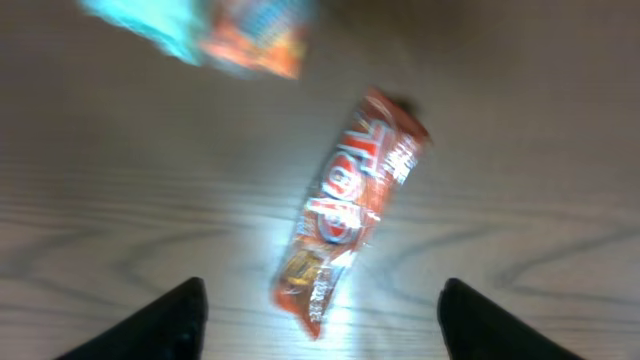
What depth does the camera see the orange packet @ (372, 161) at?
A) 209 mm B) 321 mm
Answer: A) 209 mm
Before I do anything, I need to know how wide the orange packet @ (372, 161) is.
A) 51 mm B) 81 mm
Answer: A) 51 mm
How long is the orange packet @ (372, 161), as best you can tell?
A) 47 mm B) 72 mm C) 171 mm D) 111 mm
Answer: C) 171 mm
